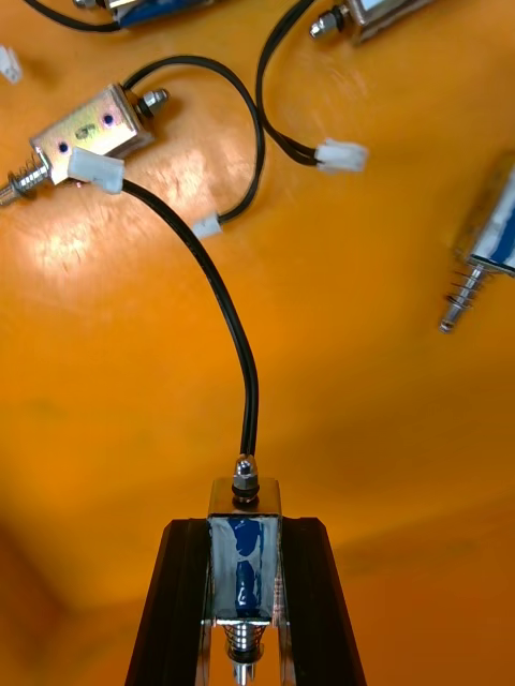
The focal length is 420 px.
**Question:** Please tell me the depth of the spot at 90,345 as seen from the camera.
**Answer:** About 149 millimetres.

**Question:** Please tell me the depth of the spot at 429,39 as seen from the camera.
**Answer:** About 111 millimetres.

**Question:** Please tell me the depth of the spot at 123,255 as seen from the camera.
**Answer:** About 137 millimetres.

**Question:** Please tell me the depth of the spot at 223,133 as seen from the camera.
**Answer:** About 123 millimetres.

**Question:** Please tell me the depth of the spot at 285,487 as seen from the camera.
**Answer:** About 162 millimetres.

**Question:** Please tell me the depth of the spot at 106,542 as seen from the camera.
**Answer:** About 180 millimetres.

